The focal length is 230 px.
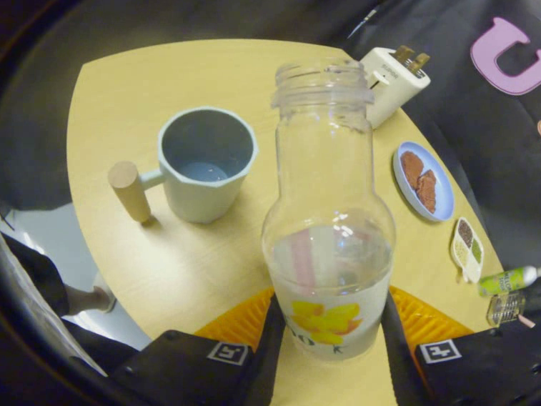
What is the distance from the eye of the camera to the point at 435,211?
0.395 meters

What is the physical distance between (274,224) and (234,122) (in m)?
0.151

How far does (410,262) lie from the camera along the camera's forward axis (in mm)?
344

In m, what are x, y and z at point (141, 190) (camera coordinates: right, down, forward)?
(-0.113, -0.011, 0.179)

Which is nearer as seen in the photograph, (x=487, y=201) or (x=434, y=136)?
(x=487, y=201)

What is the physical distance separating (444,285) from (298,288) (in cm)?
43.3

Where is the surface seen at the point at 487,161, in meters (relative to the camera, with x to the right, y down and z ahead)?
(0.734, -0.168, 0.537)

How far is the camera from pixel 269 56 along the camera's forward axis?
0.456 meters

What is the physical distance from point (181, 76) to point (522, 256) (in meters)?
1.222

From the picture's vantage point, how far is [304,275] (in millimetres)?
92

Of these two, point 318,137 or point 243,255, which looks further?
point 243,255

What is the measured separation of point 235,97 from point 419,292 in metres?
0.516

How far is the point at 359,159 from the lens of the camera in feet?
0.275

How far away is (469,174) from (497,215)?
0.220 metres

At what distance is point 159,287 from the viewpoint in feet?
0.735

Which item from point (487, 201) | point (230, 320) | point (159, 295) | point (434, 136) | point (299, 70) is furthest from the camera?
point (434, 136)

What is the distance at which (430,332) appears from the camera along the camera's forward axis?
0.071m

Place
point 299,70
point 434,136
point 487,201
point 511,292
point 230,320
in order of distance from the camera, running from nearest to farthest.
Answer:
point 299,70 < point 230,320 < point 511,292 < point 487,201 < point 434,136

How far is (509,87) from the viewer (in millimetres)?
347

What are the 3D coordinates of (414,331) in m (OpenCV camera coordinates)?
(0.060, 0.070, 0.077)

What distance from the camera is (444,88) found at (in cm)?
57.1

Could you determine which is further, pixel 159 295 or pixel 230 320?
pixel 159 295

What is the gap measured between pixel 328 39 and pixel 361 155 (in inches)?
40.04
